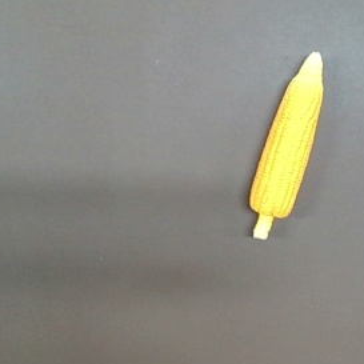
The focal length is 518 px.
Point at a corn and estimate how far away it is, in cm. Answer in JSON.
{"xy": [289, 148], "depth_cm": 54.8}
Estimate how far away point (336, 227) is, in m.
0.612
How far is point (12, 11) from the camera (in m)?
0.569
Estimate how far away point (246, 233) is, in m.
0.618
